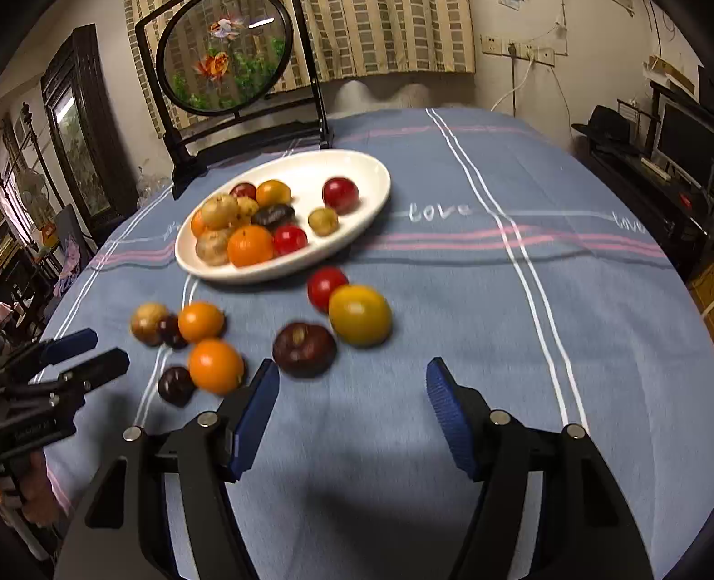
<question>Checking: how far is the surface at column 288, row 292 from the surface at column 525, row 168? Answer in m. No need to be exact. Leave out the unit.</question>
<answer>0.34</answer>
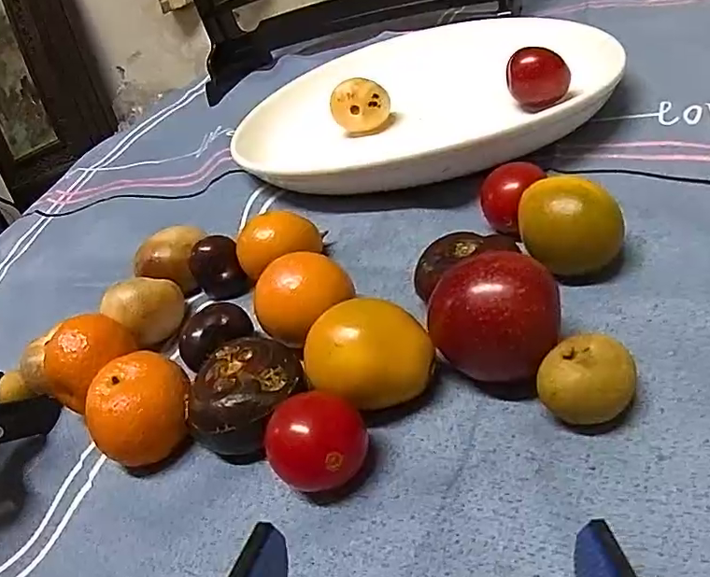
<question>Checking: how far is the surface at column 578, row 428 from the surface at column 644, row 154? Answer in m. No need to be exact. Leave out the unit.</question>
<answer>0.17</answer>
